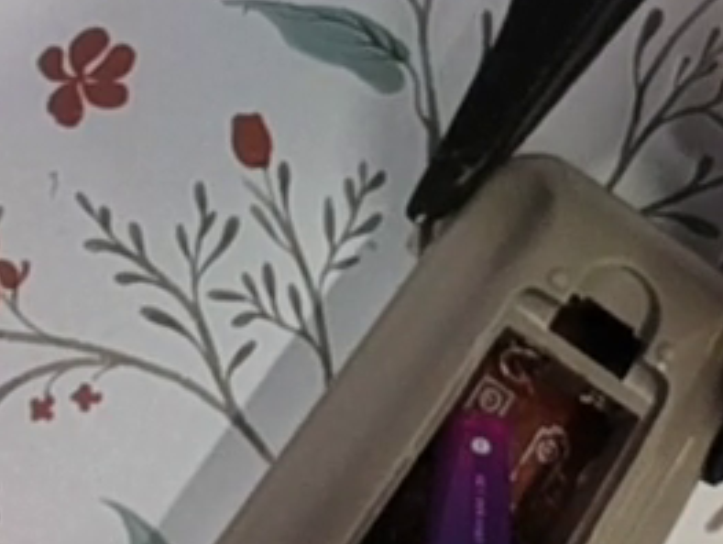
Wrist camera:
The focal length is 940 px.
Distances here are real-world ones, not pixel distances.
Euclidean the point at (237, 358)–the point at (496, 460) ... 4.2 cm
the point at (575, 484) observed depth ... 11.7 cm
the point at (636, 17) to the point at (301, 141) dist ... 6.7 cm
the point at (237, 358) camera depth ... 13.3 cm
